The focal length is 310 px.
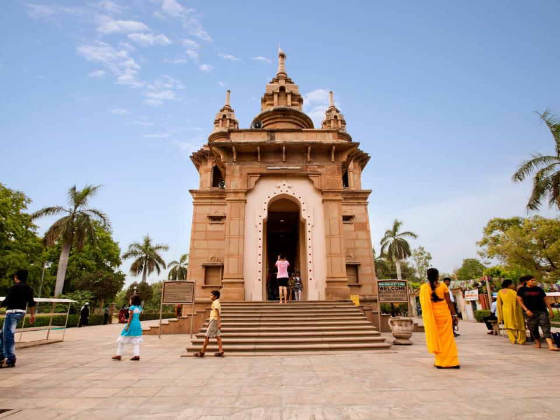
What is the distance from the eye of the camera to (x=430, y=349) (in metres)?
6.04

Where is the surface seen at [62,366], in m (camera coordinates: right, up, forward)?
(-4.74, -3.40, 6.73)

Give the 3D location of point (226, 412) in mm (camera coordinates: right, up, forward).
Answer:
(-640, -2431, 3699)

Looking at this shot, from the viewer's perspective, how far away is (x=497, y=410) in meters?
3.61

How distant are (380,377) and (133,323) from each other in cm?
571

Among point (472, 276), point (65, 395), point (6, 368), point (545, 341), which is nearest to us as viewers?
point (65, 395)

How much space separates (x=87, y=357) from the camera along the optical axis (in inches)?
311

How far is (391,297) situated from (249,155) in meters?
8.51

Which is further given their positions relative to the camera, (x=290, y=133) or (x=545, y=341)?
(x=290, y=133)

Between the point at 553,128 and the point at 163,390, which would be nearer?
the point at 163,390

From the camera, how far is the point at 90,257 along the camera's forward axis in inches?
1503

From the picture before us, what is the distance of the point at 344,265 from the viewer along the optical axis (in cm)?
1270

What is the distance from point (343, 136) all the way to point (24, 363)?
2190 centimetres

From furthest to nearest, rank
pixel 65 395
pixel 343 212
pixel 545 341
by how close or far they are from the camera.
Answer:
pixel 343 212, pixel 545 341, pixel 65 395

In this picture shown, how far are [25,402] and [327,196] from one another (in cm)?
1151

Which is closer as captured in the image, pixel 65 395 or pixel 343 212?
pixel 65 395

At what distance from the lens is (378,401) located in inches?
159

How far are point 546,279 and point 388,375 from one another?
3300cm

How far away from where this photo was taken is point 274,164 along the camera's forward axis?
1428 cm

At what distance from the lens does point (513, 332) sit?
30.8ft

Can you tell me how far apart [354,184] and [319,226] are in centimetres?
1158

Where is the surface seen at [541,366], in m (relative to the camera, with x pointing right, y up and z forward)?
(5.01, -3.00, 5.90)

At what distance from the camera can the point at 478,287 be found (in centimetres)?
2514
